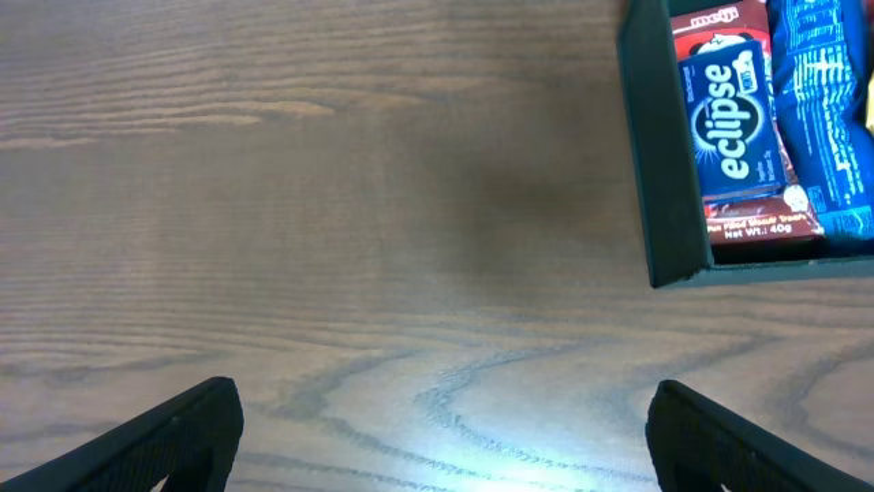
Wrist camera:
1. How far away does the blue Eclipse pack at (742, 175) sit from the point where this was shot, in mm? Digits only.
210
2. Which way is the glossy blue packet at (817, 26) from the fingertips, left or right, and how far, in mm? Digits only. Positive means right.
198
3. Is the target, the blue Eclipse pack at (742, 175), left or right of where the fingers are?
right
4. how far is the glossy blue packet at (817, 26) in front of gripper along the direction its pointing
Give it in mm. Digits only.
187
